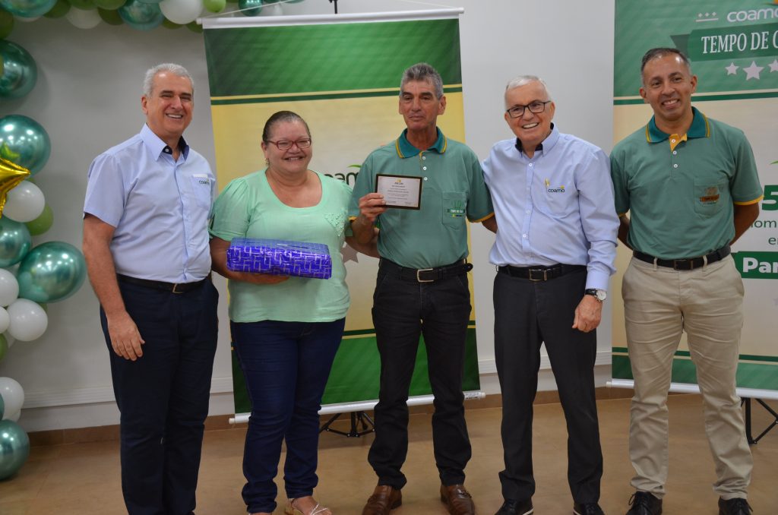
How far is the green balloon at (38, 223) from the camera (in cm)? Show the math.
Opposite edges: (29, 233), (53, 212)
Physical size ≈ 17.1 cm
Apparent size = √((53 − 29)² + (233 − 212)²) = 32 px
Focal length ≈ 730 px
Depth = focal length × physical size / apparent size = 730 × 17.1 / 32 = 390.1 cm
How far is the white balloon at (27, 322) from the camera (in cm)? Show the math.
Opposite edges: (26, 299), (26, 342)
Physical size ≈ 22.0 cm
Apparent size = 342 − 299 = 43 px
Depth = focal length × physical size / apparent size = 730 × 22.0 / 43 = 373.5 cm
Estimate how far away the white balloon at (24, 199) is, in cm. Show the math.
Opposite edges: (3, 207), (45, 207)
Physical size ≈ 21.2 cm
Apparent size = 45 − 3 = 42 px
Depth = focal length × physical size / apparent size = 730 × 21.2 / 42 = 368.5 cm
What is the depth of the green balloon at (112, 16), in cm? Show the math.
Opposite edges: (98, 8), (123, 23)
Physical size ≈ 16.3 cm
Apparent size = √((123 − 98)² + (23 − 8)²) = 29 px
Depth = focal length × physical size / apparent size = 730 × 16.3 / 29 = 410.3 cm
